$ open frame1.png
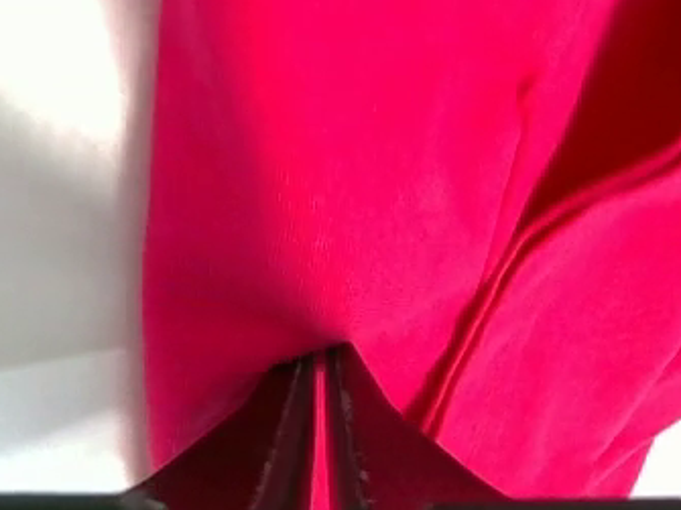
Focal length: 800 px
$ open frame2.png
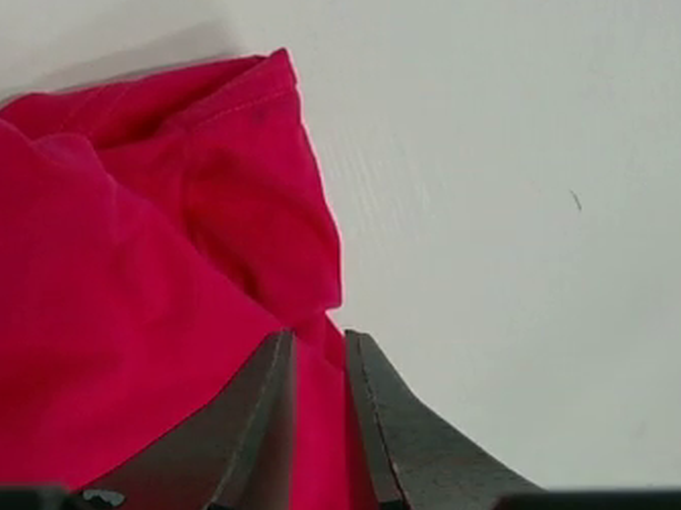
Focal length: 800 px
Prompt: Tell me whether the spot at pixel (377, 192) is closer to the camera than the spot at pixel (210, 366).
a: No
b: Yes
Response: a

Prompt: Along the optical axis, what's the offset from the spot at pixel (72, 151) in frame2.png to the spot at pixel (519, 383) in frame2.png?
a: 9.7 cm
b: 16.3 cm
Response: b

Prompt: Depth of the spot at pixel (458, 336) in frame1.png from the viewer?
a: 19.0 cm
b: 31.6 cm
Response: a

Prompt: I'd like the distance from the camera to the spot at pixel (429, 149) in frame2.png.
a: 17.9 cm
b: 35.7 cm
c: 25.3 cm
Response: b

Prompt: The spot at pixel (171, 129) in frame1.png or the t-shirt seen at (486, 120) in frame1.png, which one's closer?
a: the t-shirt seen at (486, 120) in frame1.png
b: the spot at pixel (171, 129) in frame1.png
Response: b

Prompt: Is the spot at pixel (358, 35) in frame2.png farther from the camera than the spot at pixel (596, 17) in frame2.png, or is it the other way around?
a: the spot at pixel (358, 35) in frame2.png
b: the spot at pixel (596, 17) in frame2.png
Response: b

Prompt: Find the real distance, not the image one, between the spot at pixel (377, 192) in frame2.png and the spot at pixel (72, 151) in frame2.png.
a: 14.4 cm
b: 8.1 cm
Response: a

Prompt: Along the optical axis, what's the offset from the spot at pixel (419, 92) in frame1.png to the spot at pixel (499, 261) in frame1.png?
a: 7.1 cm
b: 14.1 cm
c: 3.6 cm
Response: c

